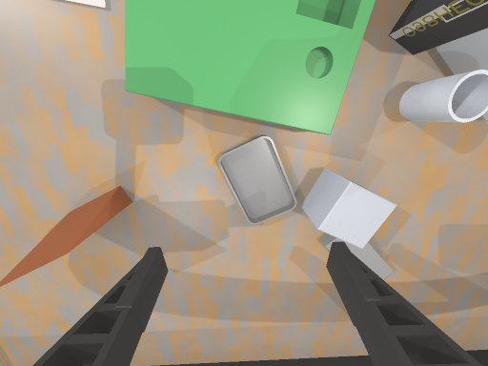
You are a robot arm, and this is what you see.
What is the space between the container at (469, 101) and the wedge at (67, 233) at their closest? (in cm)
25.4 cm
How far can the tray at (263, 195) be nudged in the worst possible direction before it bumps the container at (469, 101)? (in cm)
11.0 cm
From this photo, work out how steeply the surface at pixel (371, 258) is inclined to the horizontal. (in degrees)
0 deg
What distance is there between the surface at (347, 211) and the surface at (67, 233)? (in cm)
20.9 cm
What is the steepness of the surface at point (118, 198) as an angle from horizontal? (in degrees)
90 deg
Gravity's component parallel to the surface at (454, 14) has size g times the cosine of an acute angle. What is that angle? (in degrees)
0 deg
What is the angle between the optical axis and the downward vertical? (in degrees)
19 deg
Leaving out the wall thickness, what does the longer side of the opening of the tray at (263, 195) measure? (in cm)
7.1 cm
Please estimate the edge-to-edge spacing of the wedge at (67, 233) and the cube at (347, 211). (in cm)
16.4 cm
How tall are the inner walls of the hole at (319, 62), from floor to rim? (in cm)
0.6 cm
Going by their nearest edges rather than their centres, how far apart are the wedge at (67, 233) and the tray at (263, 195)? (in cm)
9.3 cm
